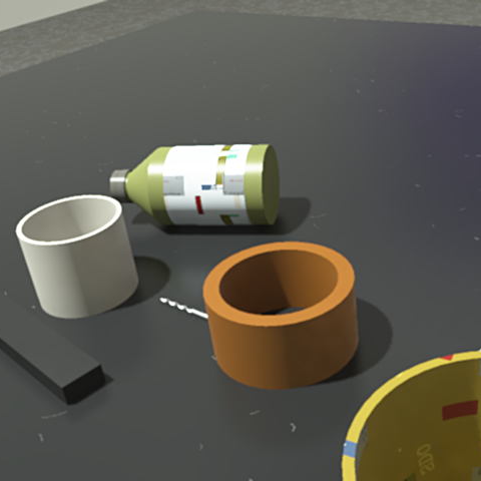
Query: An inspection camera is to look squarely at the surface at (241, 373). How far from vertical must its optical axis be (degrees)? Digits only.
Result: 90
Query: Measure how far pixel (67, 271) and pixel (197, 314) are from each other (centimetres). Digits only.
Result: 9.7
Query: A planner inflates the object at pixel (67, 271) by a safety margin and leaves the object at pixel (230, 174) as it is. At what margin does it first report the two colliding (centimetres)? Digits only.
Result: 4.6
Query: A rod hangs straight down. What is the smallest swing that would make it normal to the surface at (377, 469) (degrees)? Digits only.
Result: 84
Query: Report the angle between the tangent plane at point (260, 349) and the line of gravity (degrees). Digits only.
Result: 0
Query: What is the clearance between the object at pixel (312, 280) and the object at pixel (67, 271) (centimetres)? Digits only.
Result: 9.0
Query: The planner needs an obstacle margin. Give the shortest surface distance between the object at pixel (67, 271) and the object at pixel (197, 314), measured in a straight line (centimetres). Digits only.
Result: 2.9
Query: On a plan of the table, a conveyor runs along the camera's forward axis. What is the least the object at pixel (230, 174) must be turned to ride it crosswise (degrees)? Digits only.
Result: 14
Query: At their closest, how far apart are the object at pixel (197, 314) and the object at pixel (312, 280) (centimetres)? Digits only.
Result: 0.6
